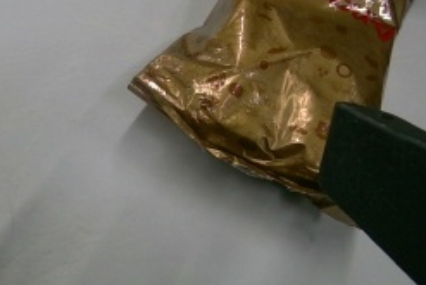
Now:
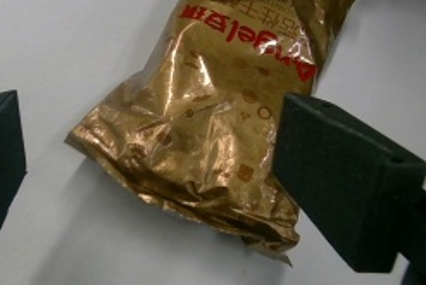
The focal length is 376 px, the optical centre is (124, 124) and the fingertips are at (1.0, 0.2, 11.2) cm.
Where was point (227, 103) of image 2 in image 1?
[304, 57]
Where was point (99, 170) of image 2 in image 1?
[164, 118]
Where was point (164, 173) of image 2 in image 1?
[235, 127]
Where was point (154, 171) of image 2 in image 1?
[223, 125]
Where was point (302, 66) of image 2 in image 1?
[381, 26]
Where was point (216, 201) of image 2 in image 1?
[290, 159]
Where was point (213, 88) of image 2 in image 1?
[288, 41]
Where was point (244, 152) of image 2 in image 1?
[322, 109]
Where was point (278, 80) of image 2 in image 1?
[357, 38]
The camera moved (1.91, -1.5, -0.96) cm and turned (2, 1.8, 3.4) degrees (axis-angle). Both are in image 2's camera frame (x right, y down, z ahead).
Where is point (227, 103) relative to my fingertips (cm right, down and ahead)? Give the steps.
Same point in image 1: (304, 57)
Lens distortion: small
Without the rotation = (304, 57) rotated by (-2, -1.8, -3.4) degrees = (285, 61)
Shift in x = 285 - 227 = 58 px
Pixels from centre = 285 - 124 = 161 px
Depth = (focal length * move right - pixels from centre * move ahead) / shift = (376 * 1.91 - 161 * (-0.96)) / 58 = (718.16 - (-154.56)) / 58 = 872.72 / 58 = 15.0 cm
Right of the camera = (x - centre x) * depth / focal length = (227 - 124) * 15.0 / 376 = 4.1 cm
Down from the camera = (y - centre y) * depth / focal length = (103 - 124) * 15.0 / 376 = -0.8 cm
Offset = (right, down, depth) - fingertips = (4.1, -0.8, 15.0) - (1.0, 0.2, 11.2) = (3.1, -1.0, 3.8) cm
Would closing now pinch that exact spot? no
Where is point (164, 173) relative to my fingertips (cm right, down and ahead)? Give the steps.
Same point in image 1: (235, 127)
Lens distortion: small
Without the rotation = (235, 127) rotated by (-2, -1.8, -3.4) degrees = (223, 134)
Shift in x = 223 - 164 = 59 px
Pixels from centre = 223 - 124 = 99 px
Depth = (focal length * move right - pixels from centre * move ahead) / shift = (376 * 1.91 - 99 * (-0.96)) / 59 = (718.16 - (-95.04)) / 59 = 813.2 / 59 = 13.8 cm
Right of the camera = (x - centre x) * depth / focal length = (164 - 124) * 13.8 / 376 = 1.5 cm
Down from the camera = (y - centre y) * depth / focal length = (173 - 124) * 13.8 / 376 = 1.8 cm
Offset = (right, down, depth) - fingertips = (1.5, 1.8, 13.8) - (1.0, 0.2, 11.2) = (0.5, 1.6, 2.6) cm
Would closing now pinch that exact spot? no
